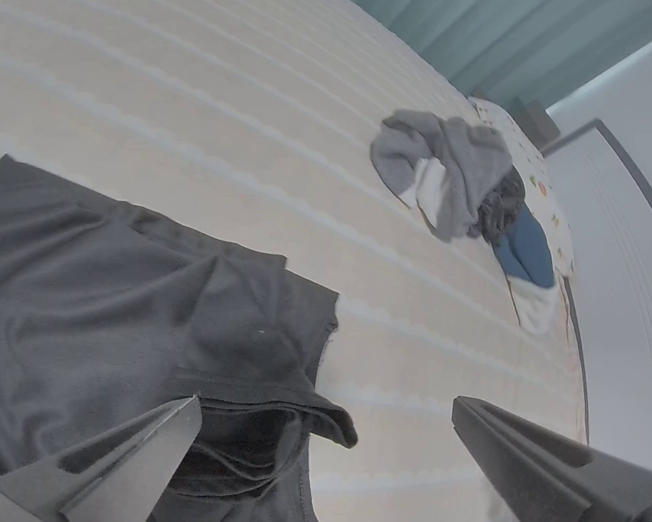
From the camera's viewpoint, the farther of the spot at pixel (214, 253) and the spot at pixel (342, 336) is the spot at pixel (342, 336).
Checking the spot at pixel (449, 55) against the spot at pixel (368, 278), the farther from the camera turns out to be the spot at pixel (449, 55).
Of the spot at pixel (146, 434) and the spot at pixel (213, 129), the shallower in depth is the spot at pixel (146, 434).
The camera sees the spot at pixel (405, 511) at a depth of 196 millimeters.
